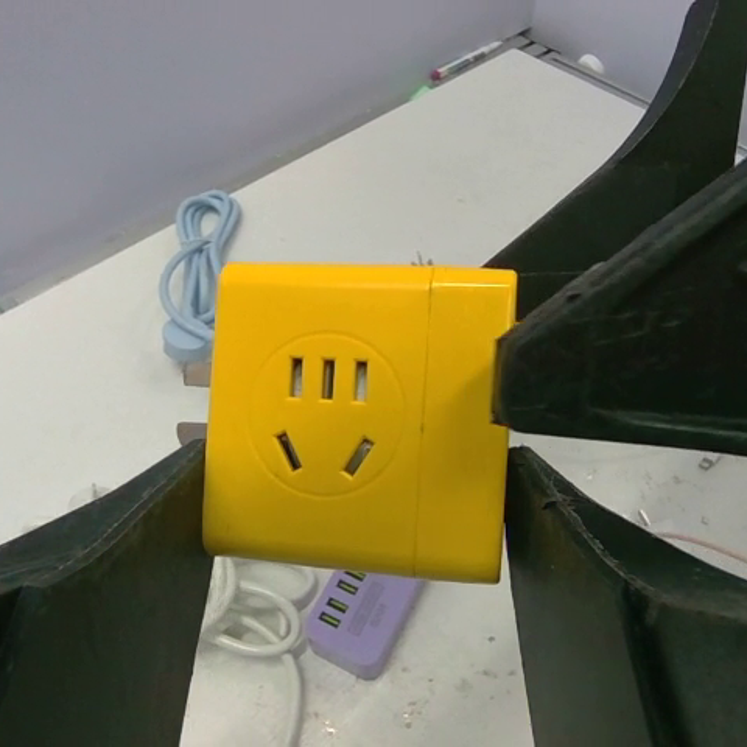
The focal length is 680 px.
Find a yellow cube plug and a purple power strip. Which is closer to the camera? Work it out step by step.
Yellow cube plug: pixel (354, 439), depth ≈ 12.5 cm
Purple power strip: pixel (358, 613), depth ≈ 39.7 cm
Compare the depths: 12.5 < 39.7
Answer: yellow cube plug
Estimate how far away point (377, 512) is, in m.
0.12
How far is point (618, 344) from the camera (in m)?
0.09
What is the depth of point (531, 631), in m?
0.11
